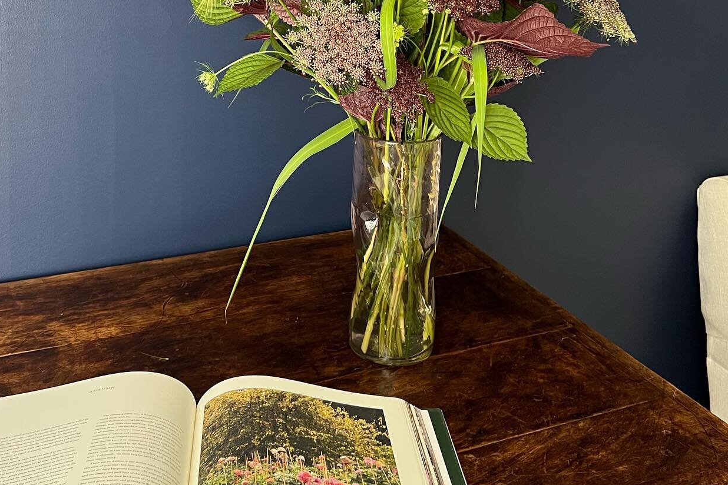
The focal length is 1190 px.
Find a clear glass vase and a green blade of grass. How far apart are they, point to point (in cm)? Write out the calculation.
Clear glass vase: pixel (394, 248), depth ~ 136.0 cm
Green blade of grass: pixel (287, 175), depth ~ 134.9 cm
Offset across the image ~ 14.9 cm
Depth offset = 136.0 - 134.9 = 1.1 cm
Total distance = sqrt(offset across the image**2 + depth offset**2) = sqrt(14.9**2 + 1.1**2) = 14.9 cm
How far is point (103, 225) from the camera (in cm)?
165.5
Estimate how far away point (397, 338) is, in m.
1.384
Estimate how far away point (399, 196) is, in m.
1.339
